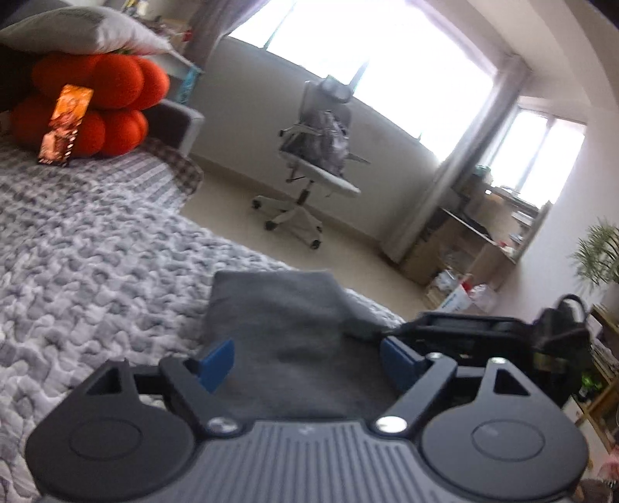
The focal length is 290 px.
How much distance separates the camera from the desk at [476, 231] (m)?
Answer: 2.00 meters
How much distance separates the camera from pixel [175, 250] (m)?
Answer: 0.35 meters
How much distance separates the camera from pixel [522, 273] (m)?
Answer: 1.70 meters
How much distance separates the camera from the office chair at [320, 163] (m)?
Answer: 1.73 meters
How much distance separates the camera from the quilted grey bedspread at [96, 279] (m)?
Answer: 0.23 meters
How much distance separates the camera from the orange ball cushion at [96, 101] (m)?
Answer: 0.40 meters
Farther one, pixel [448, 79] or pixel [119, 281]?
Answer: pixel [448, 79]
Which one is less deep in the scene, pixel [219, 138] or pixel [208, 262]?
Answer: pixel [208, 262]
